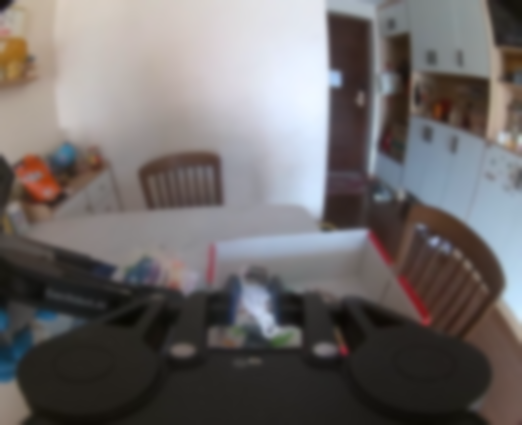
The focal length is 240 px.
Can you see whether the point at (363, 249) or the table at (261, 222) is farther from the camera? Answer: the table at (261, 222)
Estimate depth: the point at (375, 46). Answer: 205.3 cm
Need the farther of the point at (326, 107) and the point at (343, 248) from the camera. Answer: the point at (326, 107)
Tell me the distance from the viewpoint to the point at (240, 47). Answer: 100.2 cm
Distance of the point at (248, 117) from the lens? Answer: 120.8 cm
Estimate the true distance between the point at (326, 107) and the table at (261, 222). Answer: 91.5 cm
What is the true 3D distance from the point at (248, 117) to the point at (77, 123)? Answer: 105.3 cm
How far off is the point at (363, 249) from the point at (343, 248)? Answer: 4.2 cm
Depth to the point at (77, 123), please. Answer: 109.1 cm
